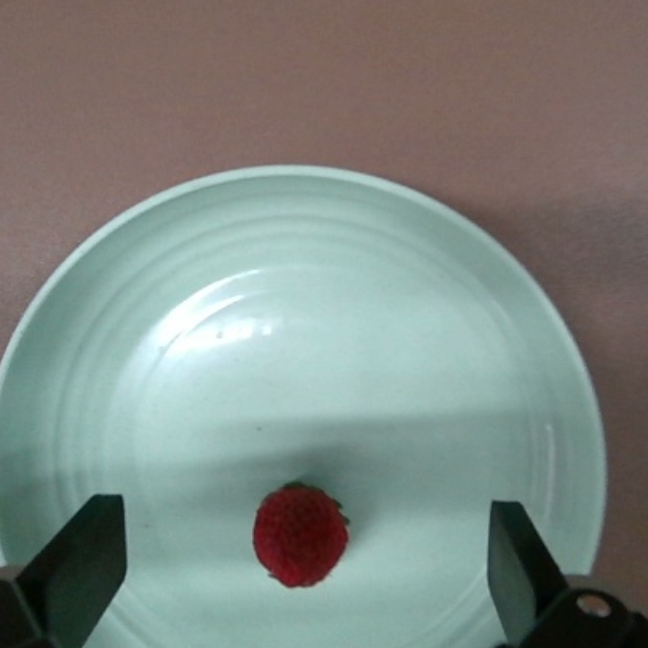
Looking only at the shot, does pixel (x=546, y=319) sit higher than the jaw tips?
yes
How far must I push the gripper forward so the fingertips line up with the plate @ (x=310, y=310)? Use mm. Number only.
56
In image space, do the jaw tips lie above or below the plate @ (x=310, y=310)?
below
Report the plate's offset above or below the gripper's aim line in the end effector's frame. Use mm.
up: 54
